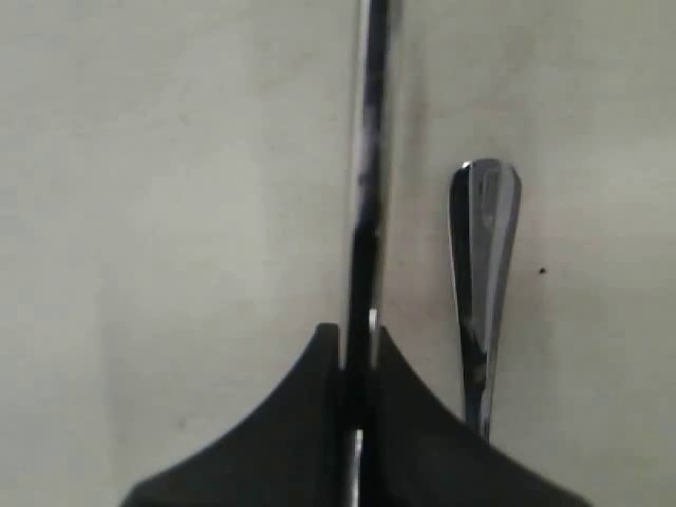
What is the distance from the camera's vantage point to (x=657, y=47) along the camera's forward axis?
136 millimetres

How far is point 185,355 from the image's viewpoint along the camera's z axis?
15.3 centimetres

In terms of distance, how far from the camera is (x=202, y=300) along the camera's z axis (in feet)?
0.495

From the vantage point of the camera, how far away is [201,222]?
0.150 meters

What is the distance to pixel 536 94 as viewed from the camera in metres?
0.140

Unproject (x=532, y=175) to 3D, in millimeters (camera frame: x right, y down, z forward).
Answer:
(53, -15, 141)

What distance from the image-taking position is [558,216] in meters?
0.141

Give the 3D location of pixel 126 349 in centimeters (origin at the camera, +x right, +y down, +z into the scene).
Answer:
(-6.2, 3.4, 15.4)

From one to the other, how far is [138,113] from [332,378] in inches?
3.94

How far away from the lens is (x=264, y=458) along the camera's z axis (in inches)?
2.53

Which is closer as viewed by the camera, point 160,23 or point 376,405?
point 376,405

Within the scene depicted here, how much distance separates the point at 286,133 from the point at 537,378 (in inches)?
3.82

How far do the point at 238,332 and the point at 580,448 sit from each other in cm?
10.0

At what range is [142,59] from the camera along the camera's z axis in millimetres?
148

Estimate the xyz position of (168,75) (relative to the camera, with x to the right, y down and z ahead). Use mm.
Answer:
(-48, -44, 148)

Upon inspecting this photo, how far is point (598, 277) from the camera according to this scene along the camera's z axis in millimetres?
141

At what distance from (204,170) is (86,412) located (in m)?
0.081

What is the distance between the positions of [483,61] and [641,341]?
0.283 feet

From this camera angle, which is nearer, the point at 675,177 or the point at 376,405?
the point at 376,405

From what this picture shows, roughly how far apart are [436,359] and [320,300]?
0.036 m
